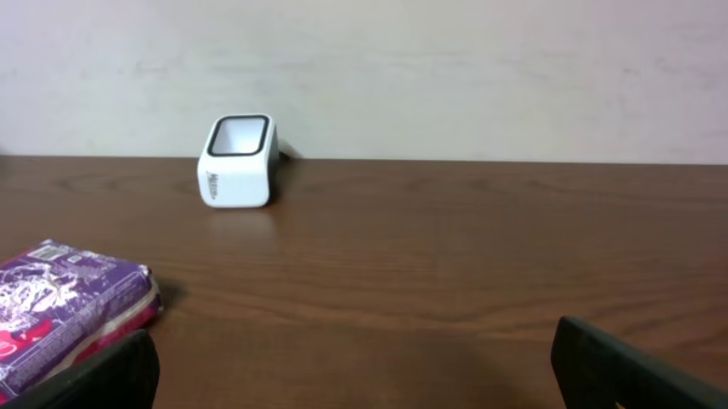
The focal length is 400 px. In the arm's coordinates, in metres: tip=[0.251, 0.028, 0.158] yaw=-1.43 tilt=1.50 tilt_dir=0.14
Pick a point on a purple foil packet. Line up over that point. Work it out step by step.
Purple foil packet: pixel (51, 307)
Going straight down, the gripper lands: below the image
Gap right in the image ≈ -0.211 m
Gap up in the image ≈ 0.142 m
Image right, in the arm's axes = (cos(yaw), sin(yaw)) = (cos(-1.43), sin(-1.43)) = (0.140, -0.990)
Image up, in the arm's axes = (-sin(yaw), cos(yaw)) = (0.990, 0.140)
Move = gap right × image right + gap up × image up = -0.211 × (0.140, -0.990) + 0.142 × (0.990, 0.140) = (0.111, 0.229) m
New position = tip + move = (0.251, 0.028) + (0.111, 0.229) = (0.362, 0.257) m
Length of the move = √(0.111² + 0.229²) = 0.254 m
Lined up already (within 0.02 m)? 0.254 ≥ 0.02, so no
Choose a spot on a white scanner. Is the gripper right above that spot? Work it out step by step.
White scanner: pixel (240, 155)
Going straight down, the gripper lands: below the image
Gap right in the image ≈ -0.133 m
Gap up in the image ≈ 0.387 m
Image right, in the arm's axes = (cos(yaw), sin(yaw)) = (cos(-1.43), sin(-1.43)) = (0.140, -0.990)
Image up, in the arm's axes = (-sin(yaw), cos(yaw)) = (0.990, 0.140)
Move = gap right × image right + gap up × image up = -0.133 × (0.140, -0.990) + 0.387 × (0.990, 0.140) = (0.365, 0.186) m
New position = tip + move = (0.251, 0.028) + (0.365, 0.186) = (0.616, 0.214) m
Length of the move = √(0.365² + 0.186²) = 0.410 m
Lined up (within 0.02 m)? 0.410 ≥ 0.02, so no
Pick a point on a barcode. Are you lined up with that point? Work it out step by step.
Barcode: pixel (49, 253)
Going straight down, the gripper lands: below the image
Gap right in the image ≈ -0.260 m
Gap up in the image ≈ 0.211 m
Image right, in the arm's axes = (cos(yaw), sin(yaw)) = (cos(-1.43), sin(-1.43)) = (0.140, -0.990)
Image up, in the arm's axes = (-sin(yaw), cos(yaw)) = (0.990, 0.140)
Move = gap right × image right + gap up × image up = -0.260 × (0.140, -0.990) + 0.211 × (0.990, 0.140) = (0.172, 0.287) m
New position = tip + move = (0.251, 0.028) + (0.172, 0.287) = (0.423, 0.315) m
Length of the move = √(0.172² + 0.287²) = 0.335 m
Lined up (within 0.02 m)? 0.335 ≥ 0.02, so no
